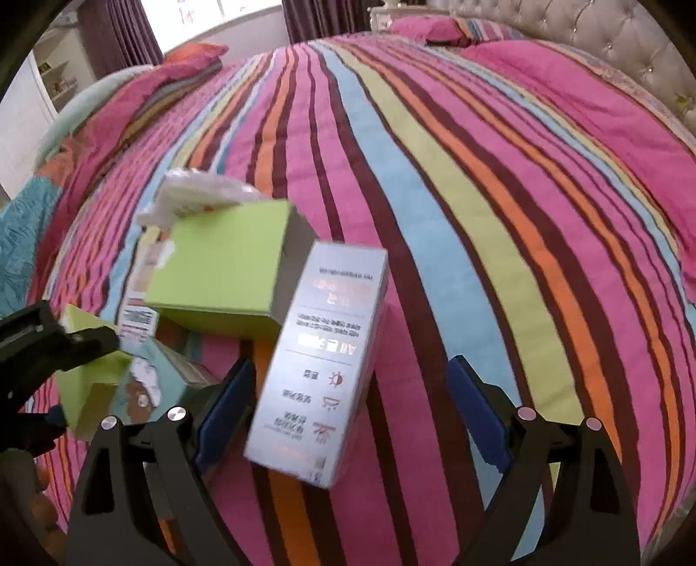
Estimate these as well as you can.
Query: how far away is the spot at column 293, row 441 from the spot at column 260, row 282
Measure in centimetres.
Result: 5.9
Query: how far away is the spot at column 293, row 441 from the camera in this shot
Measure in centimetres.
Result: 7.0
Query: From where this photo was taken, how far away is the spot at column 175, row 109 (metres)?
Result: 0.495
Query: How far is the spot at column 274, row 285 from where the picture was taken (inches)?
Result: 3.8
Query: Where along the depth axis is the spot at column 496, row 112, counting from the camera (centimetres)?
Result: 24.5
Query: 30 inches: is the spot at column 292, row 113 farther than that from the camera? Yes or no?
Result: No.
